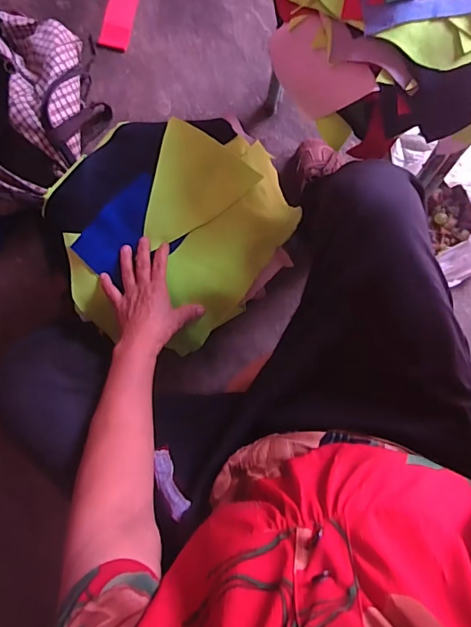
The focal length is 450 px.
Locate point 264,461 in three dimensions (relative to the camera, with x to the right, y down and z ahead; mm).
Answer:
(27, 143, 449)

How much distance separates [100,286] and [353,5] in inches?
17.03

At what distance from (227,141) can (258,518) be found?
18.37 inches

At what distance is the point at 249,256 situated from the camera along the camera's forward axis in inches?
23.29

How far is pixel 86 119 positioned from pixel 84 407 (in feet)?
1.982

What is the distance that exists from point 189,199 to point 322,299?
22.9 centimetres

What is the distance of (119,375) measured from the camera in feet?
1.635

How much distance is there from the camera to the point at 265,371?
19.97 inches

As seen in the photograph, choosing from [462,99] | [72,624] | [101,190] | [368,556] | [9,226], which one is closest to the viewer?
[368,556]

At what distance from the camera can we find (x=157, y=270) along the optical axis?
0.579m

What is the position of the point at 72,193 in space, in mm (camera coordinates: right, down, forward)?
(-229, -168, 606)

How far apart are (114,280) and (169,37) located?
580mm

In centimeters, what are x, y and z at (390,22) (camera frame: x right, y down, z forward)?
(14.0, -26.5, 39.4)

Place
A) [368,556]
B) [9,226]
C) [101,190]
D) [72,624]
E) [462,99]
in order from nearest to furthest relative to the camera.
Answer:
1. [368,556]
2. [72,624]
3. [462,99]
4. [101,190]
5. [9,226]

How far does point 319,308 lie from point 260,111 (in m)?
0.543

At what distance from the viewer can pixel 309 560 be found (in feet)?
0.972

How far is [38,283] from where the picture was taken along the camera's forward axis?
2.947 ft

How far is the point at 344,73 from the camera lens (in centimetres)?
43.2

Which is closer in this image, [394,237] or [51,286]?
[394,237]

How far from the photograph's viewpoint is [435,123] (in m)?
0.458

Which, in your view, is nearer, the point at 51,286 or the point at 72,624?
the point at 72,624

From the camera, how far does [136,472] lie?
17.58 inches

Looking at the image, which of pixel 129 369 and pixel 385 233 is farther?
pixel 129 369
